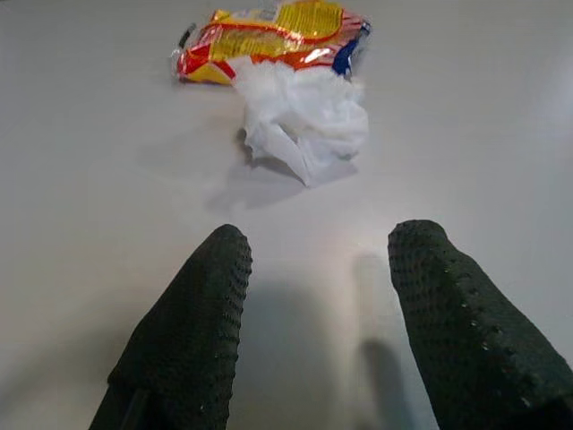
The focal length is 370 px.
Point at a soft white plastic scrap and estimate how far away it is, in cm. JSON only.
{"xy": [305, 116], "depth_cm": 16.1}
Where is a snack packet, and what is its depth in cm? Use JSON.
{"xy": [303, 33], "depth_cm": 23.8}
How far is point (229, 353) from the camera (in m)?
0.075
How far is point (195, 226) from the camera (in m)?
0.154
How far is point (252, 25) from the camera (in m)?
0.246
